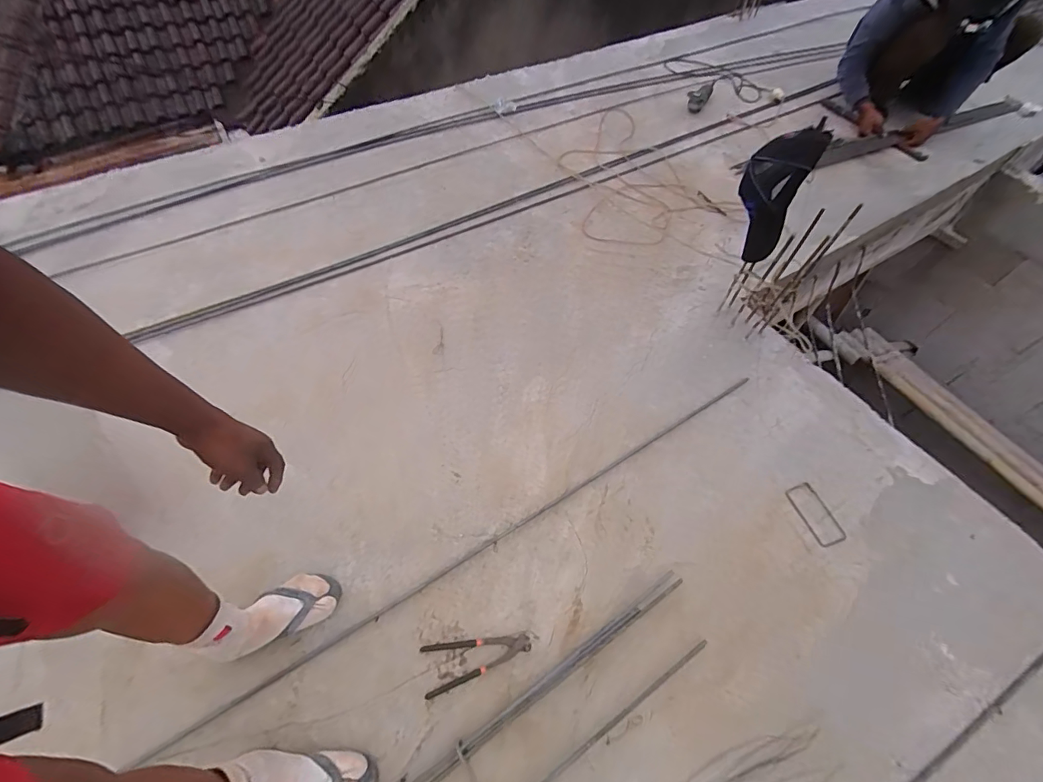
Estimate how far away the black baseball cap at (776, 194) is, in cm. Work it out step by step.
Edges: (825, 116), (747, 263)
Actual span ≈ 40.0 cm
Span in the image = √((825 − 747)² + (263 − 116)²) = 166 px
Focal length ≈ 450 px
Distance from the camera = focal length × actual span ÷ span in the image = 450 × 40.0 ÷ 166 = 108.4 cm
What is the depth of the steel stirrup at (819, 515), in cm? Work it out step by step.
Edges: (795, 485), (836, 544)
Actual span ≈ 17.5 cm
Span in the image = √((836 − 795)² + (544 − 485)²) = 72 px
Distance from the camera = focal length × actual span ÷ span in the image = 450 × 17.5 ÷ 72 = 109.4 cm
